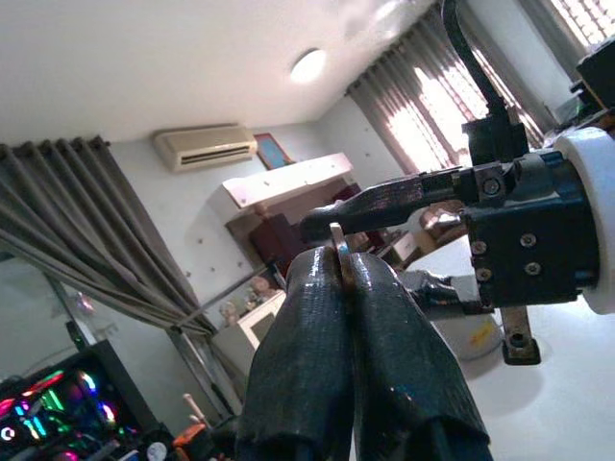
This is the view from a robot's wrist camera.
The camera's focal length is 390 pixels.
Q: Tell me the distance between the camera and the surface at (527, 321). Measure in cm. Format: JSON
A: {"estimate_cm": 15.8}
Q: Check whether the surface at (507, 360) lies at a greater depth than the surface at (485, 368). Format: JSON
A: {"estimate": false}
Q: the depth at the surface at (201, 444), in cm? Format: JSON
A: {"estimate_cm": 85.8}
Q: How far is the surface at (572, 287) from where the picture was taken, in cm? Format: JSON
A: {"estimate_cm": 13.4}
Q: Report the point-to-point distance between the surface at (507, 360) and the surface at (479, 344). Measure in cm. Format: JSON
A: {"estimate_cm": 42.4}
